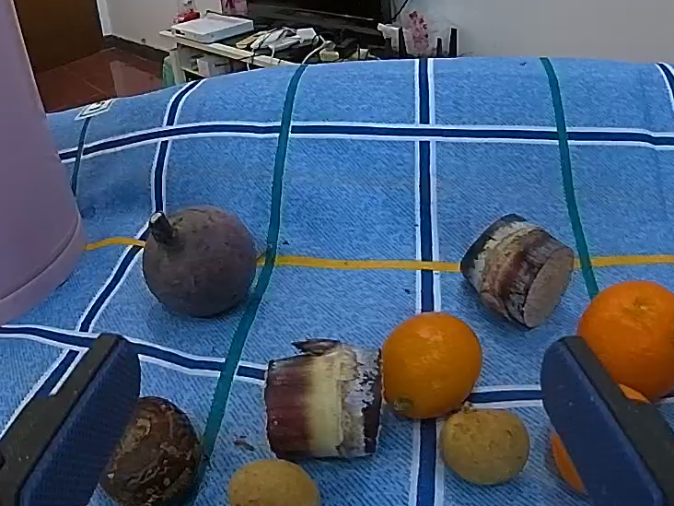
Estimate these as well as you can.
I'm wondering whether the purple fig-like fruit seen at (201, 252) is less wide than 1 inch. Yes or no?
No
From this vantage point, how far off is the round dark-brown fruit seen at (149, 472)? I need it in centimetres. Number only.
15.3
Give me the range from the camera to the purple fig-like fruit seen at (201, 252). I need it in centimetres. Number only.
23.0
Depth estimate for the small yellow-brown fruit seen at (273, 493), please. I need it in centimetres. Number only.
14.6
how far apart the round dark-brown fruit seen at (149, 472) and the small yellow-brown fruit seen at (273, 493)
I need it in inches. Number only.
1.6
